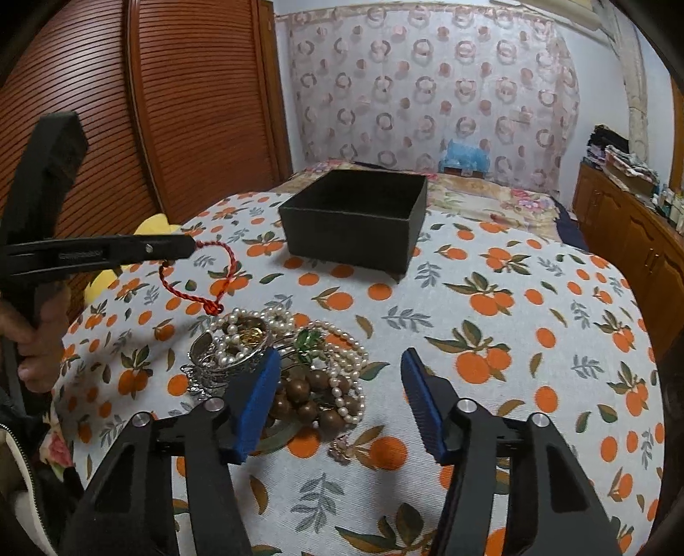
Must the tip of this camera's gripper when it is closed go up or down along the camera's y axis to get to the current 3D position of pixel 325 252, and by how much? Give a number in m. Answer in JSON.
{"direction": "up", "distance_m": 0.072}

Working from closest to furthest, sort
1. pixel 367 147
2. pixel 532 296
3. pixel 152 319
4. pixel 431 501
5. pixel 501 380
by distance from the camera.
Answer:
pixel 431 501
pixel 501 380
pixel 532 296
pixel 152 319
pixel 367 147

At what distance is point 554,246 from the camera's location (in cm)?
25.0

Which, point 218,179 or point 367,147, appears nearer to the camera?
point 218,179

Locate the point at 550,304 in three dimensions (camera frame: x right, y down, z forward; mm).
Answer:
(196, 15, 188)

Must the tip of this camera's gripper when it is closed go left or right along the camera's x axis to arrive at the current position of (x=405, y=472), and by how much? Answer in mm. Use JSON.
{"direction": "right", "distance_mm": 35}

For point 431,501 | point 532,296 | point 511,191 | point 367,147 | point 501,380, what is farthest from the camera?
point 367,147

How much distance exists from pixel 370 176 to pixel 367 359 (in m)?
0.234

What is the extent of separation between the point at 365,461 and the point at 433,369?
0.250 feet

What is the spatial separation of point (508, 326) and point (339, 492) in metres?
0.172

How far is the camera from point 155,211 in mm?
773

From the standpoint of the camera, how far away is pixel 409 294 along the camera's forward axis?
22.0 centimetres

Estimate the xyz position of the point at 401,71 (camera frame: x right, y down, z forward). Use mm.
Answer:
(451, -1616, 1432)

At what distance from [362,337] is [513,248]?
21.1 cm

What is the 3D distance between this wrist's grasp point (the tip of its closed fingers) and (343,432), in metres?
0.048

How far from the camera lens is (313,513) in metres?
0.103

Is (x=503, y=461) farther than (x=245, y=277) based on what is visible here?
No

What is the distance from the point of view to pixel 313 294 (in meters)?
0.232

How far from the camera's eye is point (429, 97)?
150.2cm

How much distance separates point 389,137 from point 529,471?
2.209 m

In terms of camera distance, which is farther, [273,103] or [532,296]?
[273,103]

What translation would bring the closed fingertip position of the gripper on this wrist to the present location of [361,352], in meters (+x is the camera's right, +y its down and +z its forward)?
(0.013, 0.008, 0.050)

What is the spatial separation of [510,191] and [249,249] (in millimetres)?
1354

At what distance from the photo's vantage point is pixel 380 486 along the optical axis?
11.2cm

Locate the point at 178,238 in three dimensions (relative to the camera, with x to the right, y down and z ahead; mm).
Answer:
(-118, -36, 163)

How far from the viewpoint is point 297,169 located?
2263mm

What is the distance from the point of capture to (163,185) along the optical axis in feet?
2.418
